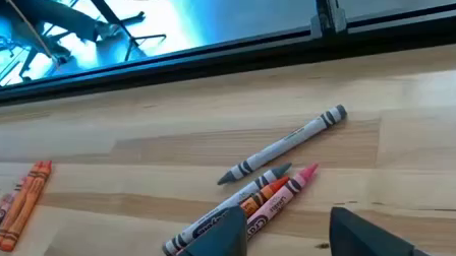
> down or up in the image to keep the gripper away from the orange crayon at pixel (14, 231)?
Up.
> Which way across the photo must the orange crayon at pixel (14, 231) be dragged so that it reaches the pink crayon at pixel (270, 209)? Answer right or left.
Right.
